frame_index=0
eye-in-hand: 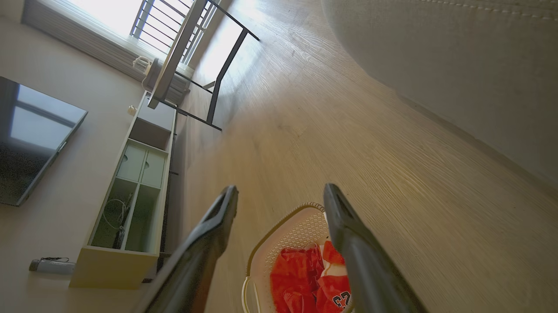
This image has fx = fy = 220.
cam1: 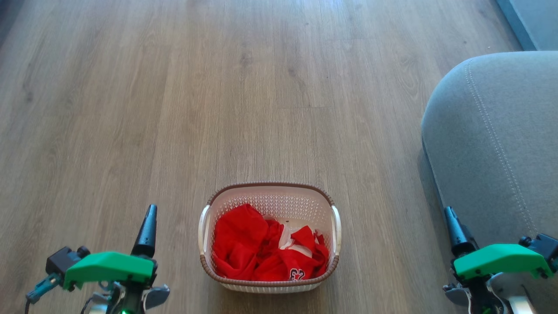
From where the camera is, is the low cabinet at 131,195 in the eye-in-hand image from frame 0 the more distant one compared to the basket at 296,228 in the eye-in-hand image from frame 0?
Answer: Yes
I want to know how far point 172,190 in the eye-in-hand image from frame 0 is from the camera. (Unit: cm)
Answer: 206.4 centimetres
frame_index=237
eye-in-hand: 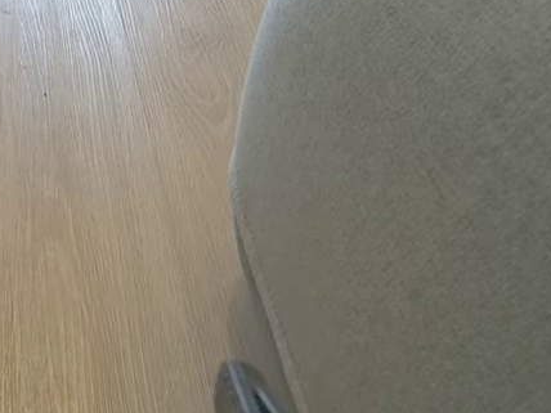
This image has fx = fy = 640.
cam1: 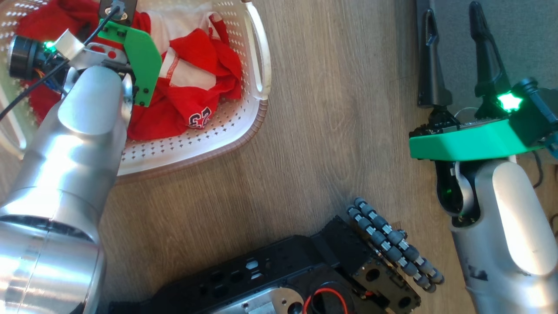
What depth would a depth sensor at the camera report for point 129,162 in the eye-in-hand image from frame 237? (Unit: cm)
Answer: 60.5 centimetres
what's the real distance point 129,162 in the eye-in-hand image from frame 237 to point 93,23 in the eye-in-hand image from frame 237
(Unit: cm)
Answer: 24.6 centimetres
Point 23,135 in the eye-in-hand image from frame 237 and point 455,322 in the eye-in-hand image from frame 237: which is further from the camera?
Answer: Point 23,135 in the eye-in-hand image from frame 237
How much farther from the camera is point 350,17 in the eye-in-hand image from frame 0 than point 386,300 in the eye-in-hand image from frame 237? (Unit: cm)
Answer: 5.8 centimetres
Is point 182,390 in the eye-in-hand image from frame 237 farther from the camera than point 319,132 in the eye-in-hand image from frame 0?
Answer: No
